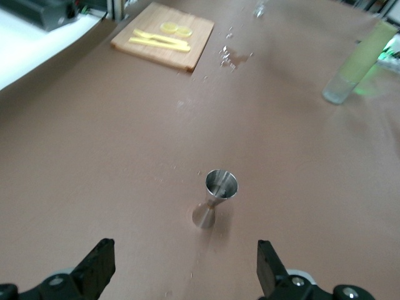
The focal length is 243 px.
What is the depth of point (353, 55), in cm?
66.0
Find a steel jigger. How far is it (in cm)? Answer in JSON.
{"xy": [215, 199], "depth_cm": 33.4}
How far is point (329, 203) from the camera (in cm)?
50.6
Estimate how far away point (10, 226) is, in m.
0.350
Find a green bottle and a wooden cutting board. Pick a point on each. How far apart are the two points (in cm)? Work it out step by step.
Green bottle: pixel (359, 61), depth ≈ 64.6 cm
Wooden cutting board: pixel (187, 53), depth ≈ 70.7 cm
Difference across the image ≈ 46.8 cm
Depth difference = 70.7 − 64.6 = 6.1 cm
Total distance = √(difference across the image² + depth difference²) = √(46.8² + 6.1²) = 47.2 cm
